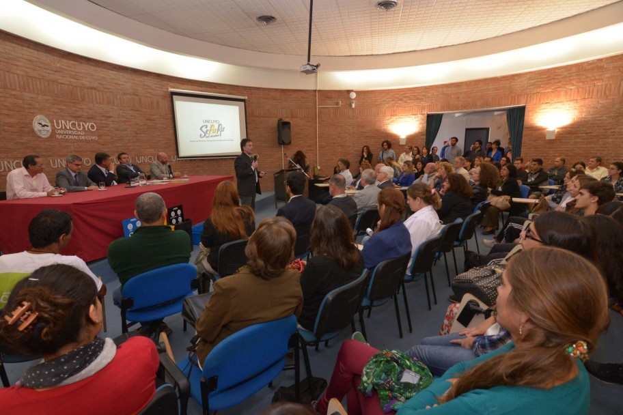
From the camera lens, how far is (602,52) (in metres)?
7.04

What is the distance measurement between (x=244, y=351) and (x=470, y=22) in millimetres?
8666

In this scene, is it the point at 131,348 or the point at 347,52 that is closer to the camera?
the point at 131,348

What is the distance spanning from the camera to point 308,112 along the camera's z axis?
10.8 meters

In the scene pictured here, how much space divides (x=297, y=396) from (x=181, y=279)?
3.83 ft

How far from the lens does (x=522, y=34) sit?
25.8 feet

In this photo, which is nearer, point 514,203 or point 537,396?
point 537,396

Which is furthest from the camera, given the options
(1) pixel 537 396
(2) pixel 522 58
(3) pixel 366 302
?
(2) pixel 522 58

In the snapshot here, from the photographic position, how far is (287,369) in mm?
2189

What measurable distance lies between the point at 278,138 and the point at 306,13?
4279 mm

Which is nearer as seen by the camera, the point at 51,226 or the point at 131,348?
the point at 131,348

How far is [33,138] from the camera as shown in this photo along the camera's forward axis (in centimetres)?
534

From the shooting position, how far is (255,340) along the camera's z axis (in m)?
1.45

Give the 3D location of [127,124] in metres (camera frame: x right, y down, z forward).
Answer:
(-4.27, -1.93, 7.04)

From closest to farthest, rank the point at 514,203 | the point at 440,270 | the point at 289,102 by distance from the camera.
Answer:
the point at 440,270 → the point at 514,203 → the point at 289,102

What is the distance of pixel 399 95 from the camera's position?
35.1 feet

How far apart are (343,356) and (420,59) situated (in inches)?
404

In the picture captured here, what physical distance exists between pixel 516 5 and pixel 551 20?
176 centimetres

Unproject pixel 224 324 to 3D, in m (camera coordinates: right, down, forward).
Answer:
(-0.45, 0.60, 1.56)

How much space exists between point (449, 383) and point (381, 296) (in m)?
1.36

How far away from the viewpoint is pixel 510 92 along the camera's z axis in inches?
345

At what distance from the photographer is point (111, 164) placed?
594 cm

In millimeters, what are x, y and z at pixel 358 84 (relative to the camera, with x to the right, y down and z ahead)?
(1656, -4363, 10727)
